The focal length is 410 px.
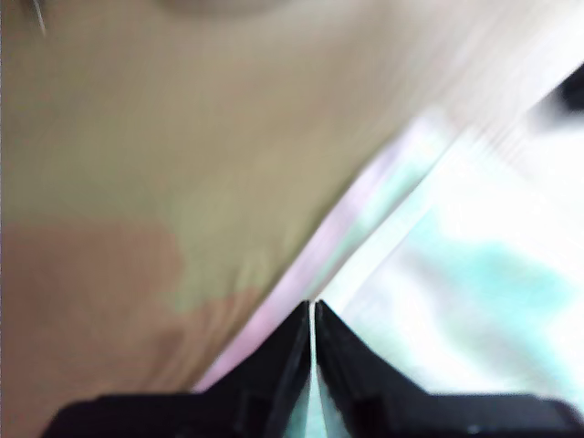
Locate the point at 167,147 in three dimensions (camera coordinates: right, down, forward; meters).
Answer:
(-0.068, -0.040, 0.216)

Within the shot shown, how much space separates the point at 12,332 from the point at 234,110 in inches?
5.93

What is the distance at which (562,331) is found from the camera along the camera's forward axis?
0.784 feet

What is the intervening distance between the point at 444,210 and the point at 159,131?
0.170 metres

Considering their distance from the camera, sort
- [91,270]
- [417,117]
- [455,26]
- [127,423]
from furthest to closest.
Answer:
[455,26], [417,117], [91,270], [127,423]

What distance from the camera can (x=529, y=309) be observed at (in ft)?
0.783

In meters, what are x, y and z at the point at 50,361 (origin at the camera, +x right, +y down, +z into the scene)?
(-0.100, 0.056, 0.167)

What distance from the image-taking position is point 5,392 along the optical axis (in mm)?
160

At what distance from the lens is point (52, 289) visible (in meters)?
0.177

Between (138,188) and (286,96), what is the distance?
10.4 centimetres

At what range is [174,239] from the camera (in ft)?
0.654

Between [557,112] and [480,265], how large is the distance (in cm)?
9.5

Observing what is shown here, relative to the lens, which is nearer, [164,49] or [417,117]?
[164,49]

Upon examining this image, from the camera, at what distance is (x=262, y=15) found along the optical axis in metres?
0.269

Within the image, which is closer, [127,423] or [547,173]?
[127,423]

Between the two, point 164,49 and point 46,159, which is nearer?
point 46,159

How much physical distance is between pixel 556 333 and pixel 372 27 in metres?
0.230

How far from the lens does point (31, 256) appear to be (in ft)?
0.589

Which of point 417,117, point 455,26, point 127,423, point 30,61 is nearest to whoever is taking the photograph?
point 127,423

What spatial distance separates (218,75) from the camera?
242 mm

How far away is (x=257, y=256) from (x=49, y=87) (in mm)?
136

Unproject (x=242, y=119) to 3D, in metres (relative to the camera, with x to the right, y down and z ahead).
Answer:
(-0.032, -0.059, 0.235)

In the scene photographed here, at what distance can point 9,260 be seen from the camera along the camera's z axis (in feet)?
0.579
